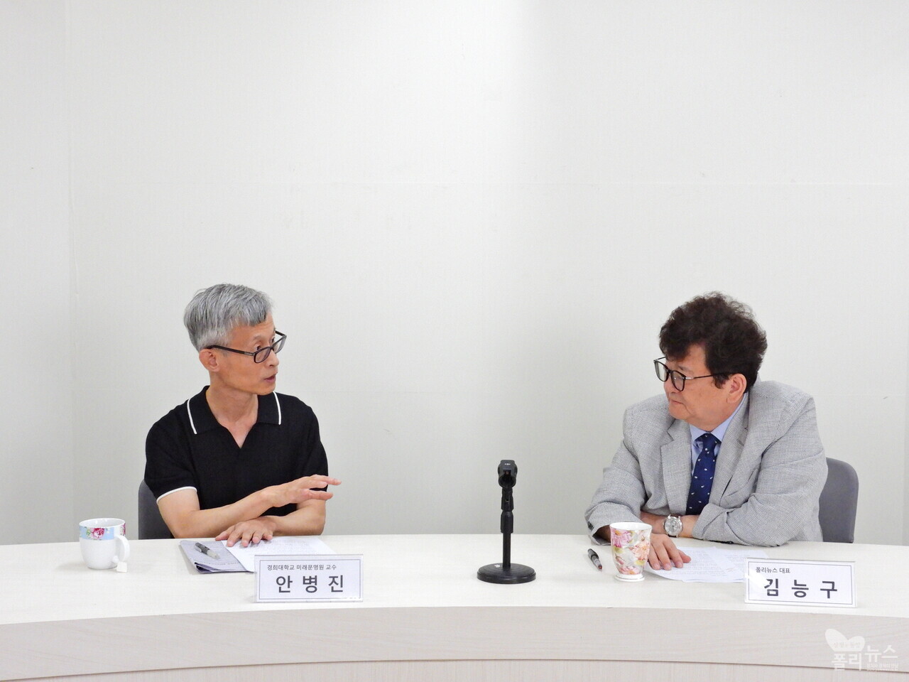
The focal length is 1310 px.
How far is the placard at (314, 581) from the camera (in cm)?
242.3
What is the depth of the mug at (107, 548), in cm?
267.0
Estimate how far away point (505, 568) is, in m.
2.531
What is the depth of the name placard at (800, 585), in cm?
240.3
